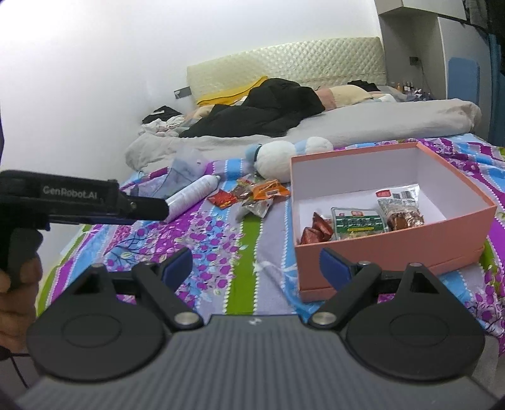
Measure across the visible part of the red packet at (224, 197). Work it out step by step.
Actual span ≈ 6.1 cm
Opposite edges: (214, 205), (232, 193)
Apparent span = √((232 − 214)² + (205 − 193)²) = 22 px
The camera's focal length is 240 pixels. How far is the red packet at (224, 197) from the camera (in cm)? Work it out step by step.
Depth = focal length × actual span ÷ apparent span = 240 × 6.1 ÷ 22 = 66.5 cm
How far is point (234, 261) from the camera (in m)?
0.437
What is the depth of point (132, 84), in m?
1.754
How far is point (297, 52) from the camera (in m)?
1.734
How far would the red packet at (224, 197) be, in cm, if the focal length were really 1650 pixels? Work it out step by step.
Depth = focal length × actual span ÷ apparent span = 1650 × 6.1 ÷ 22 = 457.5 cm
